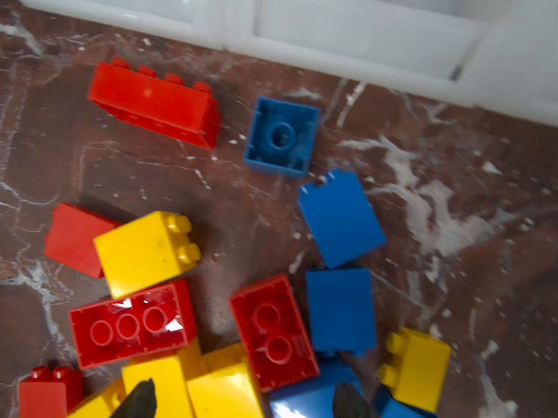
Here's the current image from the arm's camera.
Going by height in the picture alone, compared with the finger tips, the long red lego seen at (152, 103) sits higher.
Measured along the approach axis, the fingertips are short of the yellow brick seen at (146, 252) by 66 mm.
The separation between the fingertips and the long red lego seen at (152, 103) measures 130 mm.
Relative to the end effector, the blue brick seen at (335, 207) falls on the right.
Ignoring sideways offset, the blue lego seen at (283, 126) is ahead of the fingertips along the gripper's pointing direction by 94 mm.
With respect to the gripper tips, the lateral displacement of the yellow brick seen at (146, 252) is 46 mm to the left.
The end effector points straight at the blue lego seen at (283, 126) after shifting 24 mm to the right and 64 mm up.
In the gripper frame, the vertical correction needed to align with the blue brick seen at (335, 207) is 29 mm up.
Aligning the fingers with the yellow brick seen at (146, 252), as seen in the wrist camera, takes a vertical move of 11 mm up.
